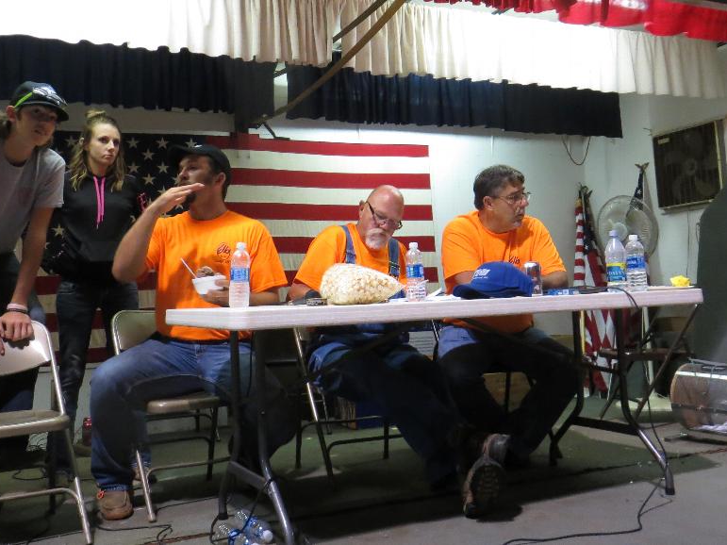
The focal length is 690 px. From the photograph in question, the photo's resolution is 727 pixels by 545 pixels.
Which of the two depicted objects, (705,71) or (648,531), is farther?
(705,71)

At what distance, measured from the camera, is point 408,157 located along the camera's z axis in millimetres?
5957

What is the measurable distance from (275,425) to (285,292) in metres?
2.82

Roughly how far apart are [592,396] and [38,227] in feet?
15.8

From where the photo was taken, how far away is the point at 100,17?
3.47m

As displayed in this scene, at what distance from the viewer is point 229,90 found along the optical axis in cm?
501

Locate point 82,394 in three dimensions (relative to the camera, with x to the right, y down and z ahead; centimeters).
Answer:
(-199, 86, 484)

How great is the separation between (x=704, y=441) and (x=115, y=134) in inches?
133

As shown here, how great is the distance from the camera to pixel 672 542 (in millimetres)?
2116

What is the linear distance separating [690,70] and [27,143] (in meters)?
4.79

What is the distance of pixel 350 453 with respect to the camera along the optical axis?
376 centimetres

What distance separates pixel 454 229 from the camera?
3.14 metres

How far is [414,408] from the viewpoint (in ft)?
8.41

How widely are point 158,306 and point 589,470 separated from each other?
2.00 metres

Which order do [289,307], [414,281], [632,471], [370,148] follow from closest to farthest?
[289,307], [414,281], [632,471], [370,148]

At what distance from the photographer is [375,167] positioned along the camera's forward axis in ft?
19.1

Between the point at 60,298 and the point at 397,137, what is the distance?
3472 millimetres

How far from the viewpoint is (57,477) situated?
3.17m

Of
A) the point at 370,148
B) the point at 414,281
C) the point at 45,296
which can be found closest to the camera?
the point at 414,281

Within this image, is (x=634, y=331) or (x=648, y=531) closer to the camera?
(x=648, y=531)

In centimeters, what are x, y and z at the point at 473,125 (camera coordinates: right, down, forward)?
(98, -130, 613)

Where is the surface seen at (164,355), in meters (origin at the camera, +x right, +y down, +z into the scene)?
(-0.75, 0.31, 2.57)

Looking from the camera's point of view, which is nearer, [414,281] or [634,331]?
[414,281]
